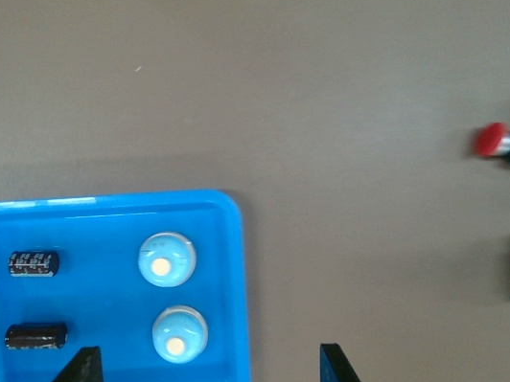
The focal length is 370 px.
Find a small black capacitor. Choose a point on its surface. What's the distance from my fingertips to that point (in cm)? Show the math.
Where the fingertips would meet: pixel (210, 351), depth ≈ 16.4 cm
Small black capacitor: pixel (25, 263), depth ≈ 41.6 cm
Forward = object depth − fingertip depth = 41.6 − 16.4 = 25.2 cm
Right of the fingertips ≈ -22.6 cm
Down from the fingertips ≈ -0.7 cm
Total distance = √(forward² + right² + down²) = √(25.2² + (-22.6)² + (-0.7)²) = 33.9 cm
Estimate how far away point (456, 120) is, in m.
0.418
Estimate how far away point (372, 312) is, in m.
0.443
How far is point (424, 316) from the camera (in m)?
0.441
